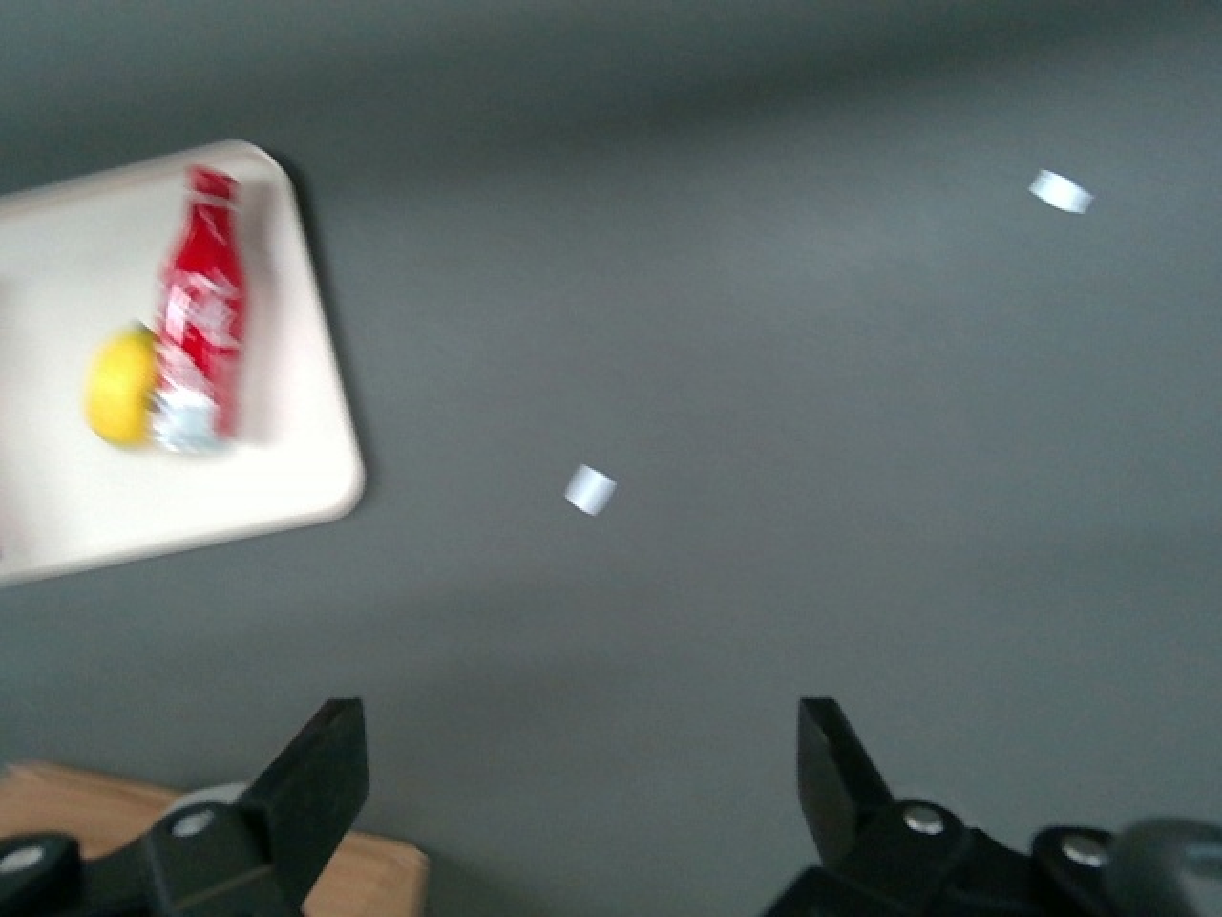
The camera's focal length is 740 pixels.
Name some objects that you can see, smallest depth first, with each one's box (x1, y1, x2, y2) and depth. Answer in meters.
- red bottle: [151, 166, 246, 453]; 0.486 m
- yellow lemon: [84, 323, 157, 447]; 0.487 m
- small white paper piece: [1029, 170, 1094, 214]; 0.490 m
- brown wooden board: [0, 762, 428, 917]; 0.523 m
- white tray: [0, 141, 365, 583]; 0.525 m
- small white paper piece: [565, 464, 617, 516]; 0.527 m

